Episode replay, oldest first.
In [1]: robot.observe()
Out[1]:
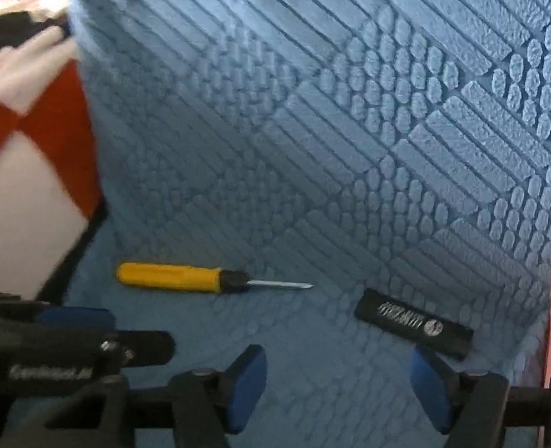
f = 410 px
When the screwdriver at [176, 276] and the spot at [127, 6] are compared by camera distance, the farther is the screwdriver at [176, 276].
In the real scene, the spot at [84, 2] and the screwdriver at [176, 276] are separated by 20.5 cm, point to point.
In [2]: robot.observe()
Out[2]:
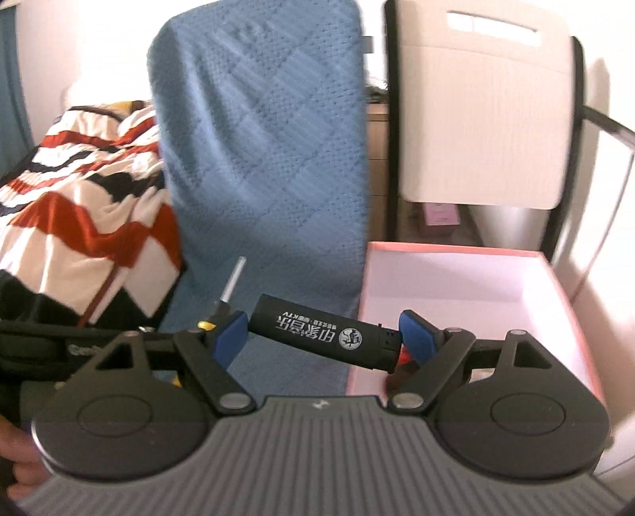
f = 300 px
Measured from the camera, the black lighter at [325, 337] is 11.8 cm away.
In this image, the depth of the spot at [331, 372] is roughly 42.7 cm.
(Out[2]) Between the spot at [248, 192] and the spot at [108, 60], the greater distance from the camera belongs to the spot at [108, 60].
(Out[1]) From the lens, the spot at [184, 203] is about 28.7 cm away.
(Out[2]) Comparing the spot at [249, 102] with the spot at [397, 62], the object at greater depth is the spot at [249, 102].
